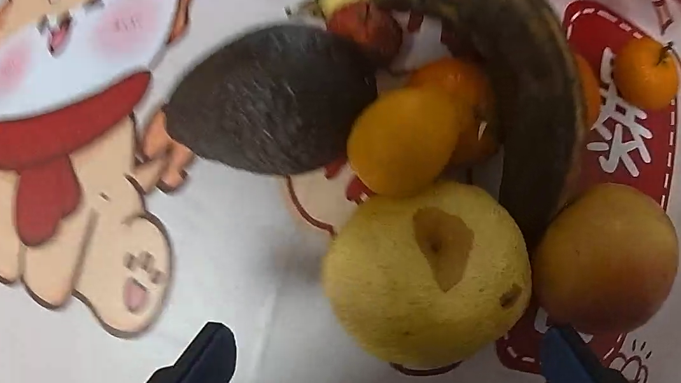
Turn the image upside down: which of the yellow pear or the blackened banana would now appear lower? -> the blackened banana
If the yellow pear were moved slightly rightward in the frame, would it get farther from the reddish apple in the image? -> no
Suppose the dark avocado stays put and the yellow pear gets nudged toward it. Seen from the camera, does the yellow pear slide left or right? -> left
If the dark avocado is dragged toward the reddish apple, which side of the dark avocado trails, left or right? -> left
If the wrist turned the camera toward the blackened banana, would it be turning right or left? -> right
